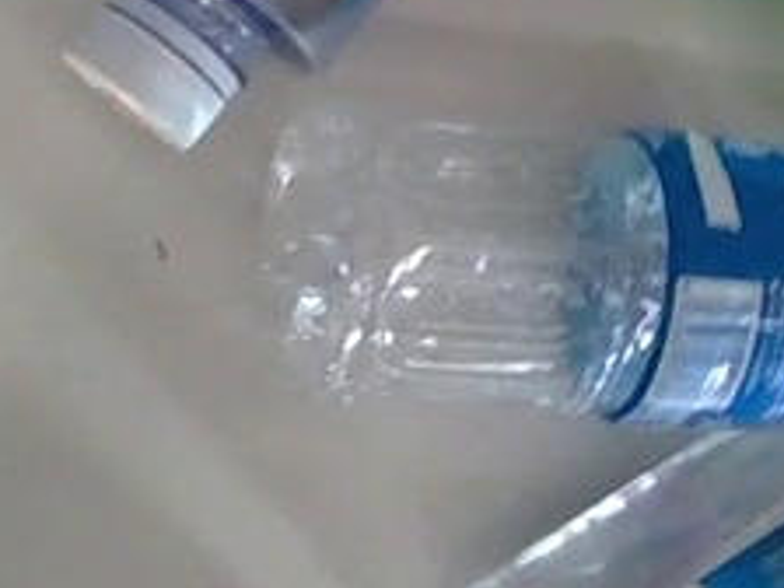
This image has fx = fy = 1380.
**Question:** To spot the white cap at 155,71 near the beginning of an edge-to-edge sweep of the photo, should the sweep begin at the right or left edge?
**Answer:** Left.

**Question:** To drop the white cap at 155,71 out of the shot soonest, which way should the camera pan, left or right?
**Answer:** Right.

